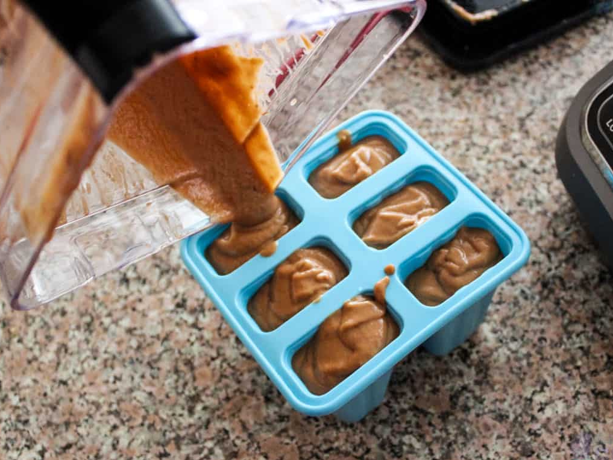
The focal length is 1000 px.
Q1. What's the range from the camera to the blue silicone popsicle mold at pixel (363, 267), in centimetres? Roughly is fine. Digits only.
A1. 42

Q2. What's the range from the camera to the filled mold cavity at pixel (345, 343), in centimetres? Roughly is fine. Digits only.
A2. 40

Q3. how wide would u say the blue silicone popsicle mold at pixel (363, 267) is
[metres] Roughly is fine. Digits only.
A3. 0.12

